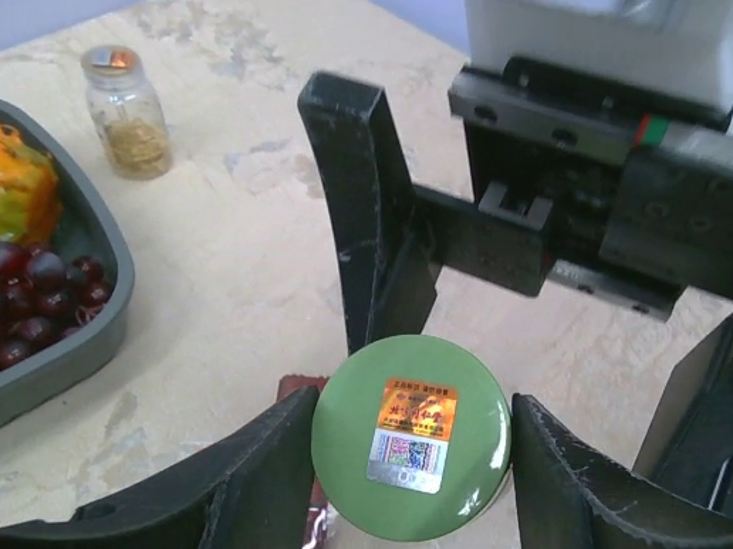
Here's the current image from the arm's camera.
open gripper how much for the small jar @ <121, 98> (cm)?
4.9
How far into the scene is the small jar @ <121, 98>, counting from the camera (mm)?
409
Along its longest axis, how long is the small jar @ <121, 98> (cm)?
10.3
